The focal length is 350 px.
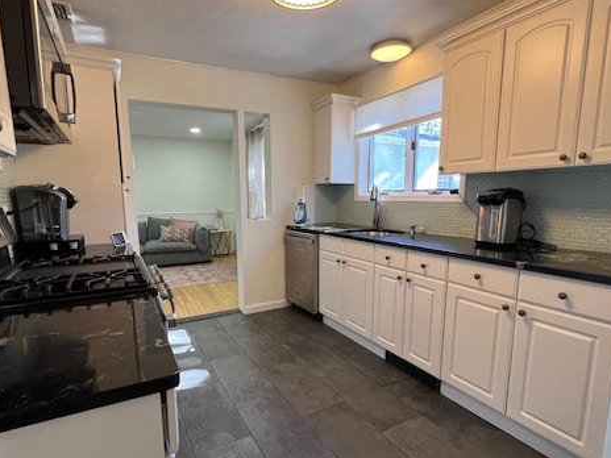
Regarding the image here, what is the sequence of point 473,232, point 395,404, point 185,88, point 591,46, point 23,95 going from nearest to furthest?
point 23,95 → point 591,46 → point 395,404 → point 473,232 → point 185,88

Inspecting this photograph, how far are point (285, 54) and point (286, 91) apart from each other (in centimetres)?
59

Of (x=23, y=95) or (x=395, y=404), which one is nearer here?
(x=23, y=95)

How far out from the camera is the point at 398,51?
108 inches

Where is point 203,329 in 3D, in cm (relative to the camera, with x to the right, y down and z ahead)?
(-93, 92, 303)

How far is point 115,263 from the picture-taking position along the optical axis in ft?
5.34

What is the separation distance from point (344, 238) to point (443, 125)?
106cm

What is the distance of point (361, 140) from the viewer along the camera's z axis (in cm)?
351

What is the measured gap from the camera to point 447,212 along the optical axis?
8.80 ft

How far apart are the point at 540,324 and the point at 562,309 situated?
0.12 m

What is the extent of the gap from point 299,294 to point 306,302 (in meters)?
0.14

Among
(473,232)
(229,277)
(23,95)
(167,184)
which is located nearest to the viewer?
(23,95)

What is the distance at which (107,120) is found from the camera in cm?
225

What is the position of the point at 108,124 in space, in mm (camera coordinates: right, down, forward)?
(-1293, -677, 2254)

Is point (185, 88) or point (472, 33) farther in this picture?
point (185, 88)

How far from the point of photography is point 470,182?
2507 mm

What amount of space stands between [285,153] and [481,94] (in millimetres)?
1905

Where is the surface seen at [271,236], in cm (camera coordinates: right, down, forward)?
(-36, 9, 357)

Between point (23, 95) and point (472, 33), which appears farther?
point (472, 33)

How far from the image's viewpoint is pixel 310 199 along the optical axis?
3.74 m

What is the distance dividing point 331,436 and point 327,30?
2.56 m

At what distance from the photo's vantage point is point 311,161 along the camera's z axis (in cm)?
370

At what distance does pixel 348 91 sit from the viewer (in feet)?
11.9
